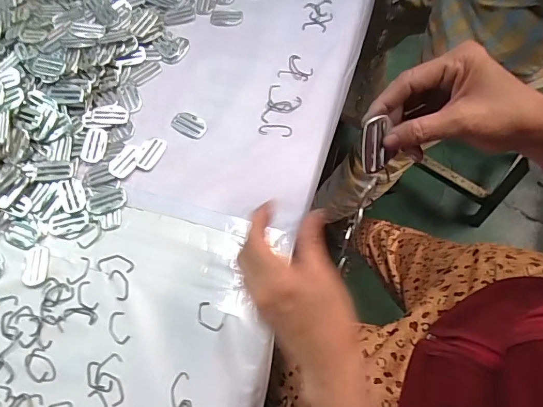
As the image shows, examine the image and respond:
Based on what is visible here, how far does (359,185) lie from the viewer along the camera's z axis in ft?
2.98

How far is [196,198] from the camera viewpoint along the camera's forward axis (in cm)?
47.4

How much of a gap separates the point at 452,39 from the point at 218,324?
60.2cm

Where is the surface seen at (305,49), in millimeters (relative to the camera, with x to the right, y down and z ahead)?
(45, -210, 553)

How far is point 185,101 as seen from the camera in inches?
20.90

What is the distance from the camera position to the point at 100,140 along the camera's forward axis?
51.1 centimetres

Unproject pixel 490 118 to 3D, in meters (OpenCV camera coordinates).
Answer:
(0.147, -0.058, 0.276)

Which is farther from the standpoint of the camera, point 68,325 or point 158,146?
point 158,146

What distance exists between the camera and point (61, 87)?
1.703 feet

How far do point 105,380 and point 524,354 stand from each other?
1.211 ft

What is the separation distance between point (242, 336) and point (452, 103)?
287 mm

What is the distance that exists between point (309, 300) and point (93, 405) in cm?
26.6

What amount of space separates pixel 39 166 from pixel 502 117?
19.40 inches

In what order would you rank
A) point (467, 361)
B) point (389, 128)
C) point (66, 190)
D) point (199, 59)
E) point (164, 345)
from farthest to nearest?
point (199, 59) → point (66, 190) → point (164, 345) → point (467, 361) → point (389, 128)

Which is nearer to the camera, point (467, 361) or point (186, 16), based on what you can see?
point (467, 361)

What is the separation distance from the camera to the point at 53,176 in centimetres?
49.0

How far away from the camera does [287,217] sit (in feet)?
1.51

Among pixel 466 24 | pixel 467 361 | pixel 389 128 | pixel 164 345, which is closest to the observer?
pixel 389 128

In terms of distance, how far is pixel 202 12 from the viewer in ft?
1.94

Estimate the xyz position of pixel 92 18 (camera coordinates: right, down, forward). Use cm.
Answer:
(-25.3, -26.1, 56.8)

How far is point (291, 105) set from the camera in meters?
0.52

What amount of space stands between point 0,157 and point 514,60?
746 millimetres
